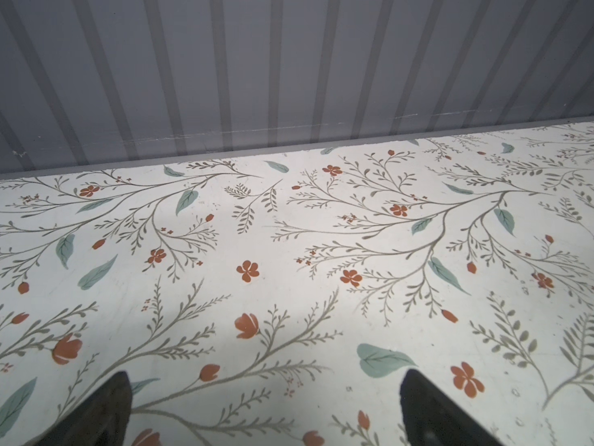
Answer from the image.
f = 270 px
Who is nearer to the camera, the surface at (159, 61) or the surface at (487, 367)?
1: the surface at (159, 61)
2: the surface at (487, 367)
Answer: 2
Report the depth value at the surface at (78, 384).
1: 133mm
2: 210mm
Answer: 1
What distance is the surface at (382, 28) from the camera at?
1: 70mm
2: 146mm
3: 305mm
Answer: 3
